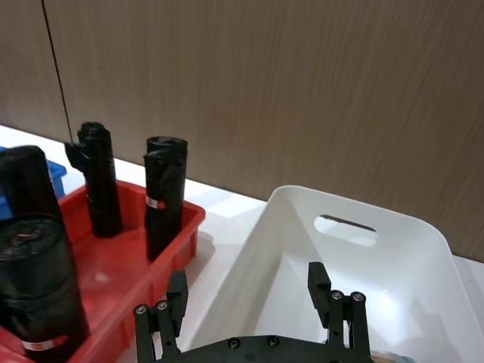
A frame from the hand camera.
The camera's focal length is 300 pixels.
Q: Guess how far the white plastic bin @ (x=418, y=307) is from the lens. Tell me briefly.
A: 325 mm, roughly.
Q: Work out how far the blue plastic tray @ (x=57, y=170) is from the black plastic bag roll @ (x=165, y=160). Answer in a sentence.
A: That's roughly 217 mm.
